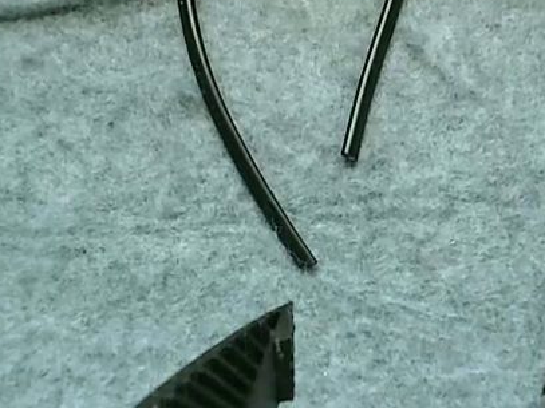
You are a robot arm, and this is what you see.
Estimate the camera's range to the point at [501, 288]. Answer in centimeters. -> Approximately 15.2 cm.
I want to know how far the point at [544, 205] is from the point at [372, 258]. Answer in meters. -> Approximately 0.048 m.
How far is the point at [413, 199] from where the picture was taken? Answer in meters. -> Approximately 0.158 m.
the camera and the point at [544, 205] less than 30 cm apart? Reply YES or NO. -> YES.
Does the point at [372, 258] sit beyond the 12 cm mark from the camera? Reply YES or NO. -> YES.
